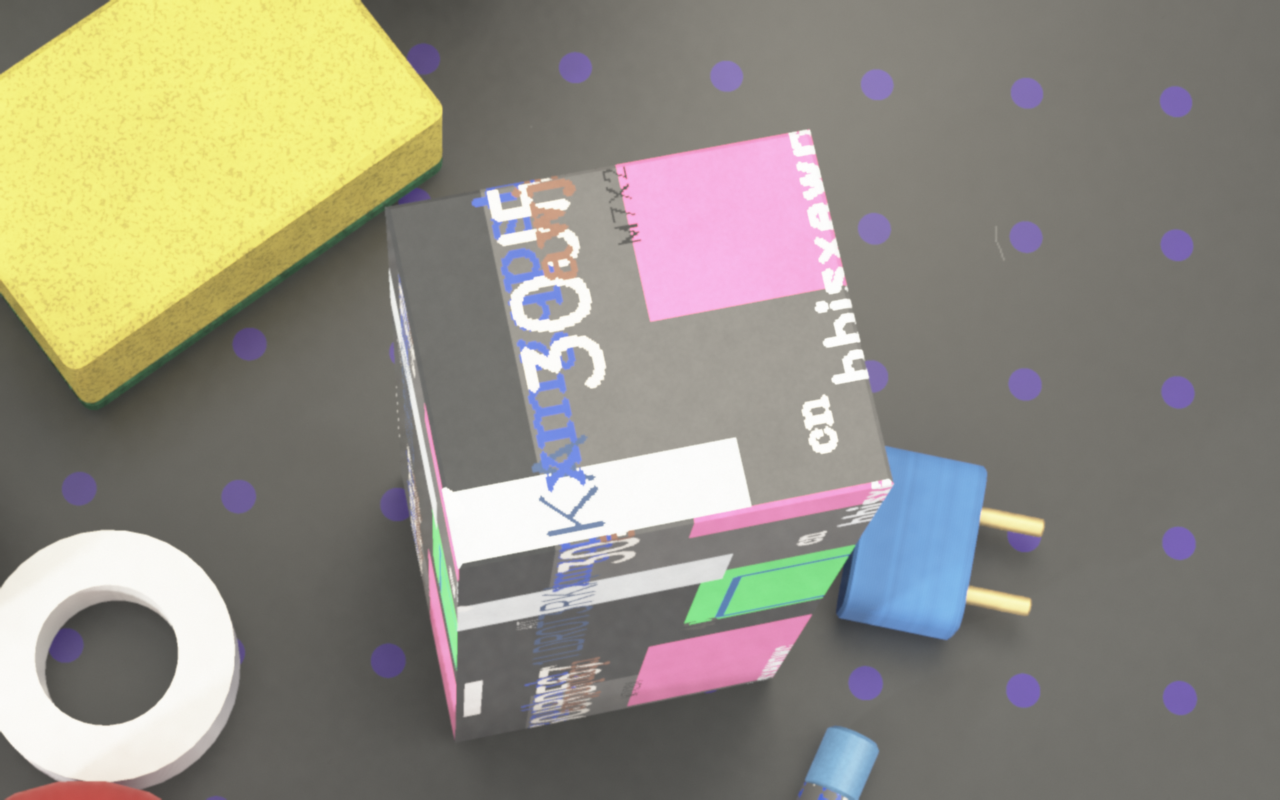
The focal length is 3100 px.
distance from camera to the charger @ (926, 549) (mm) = 706
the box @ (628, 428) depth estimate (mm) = 522
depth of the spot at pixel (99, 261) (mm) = 692
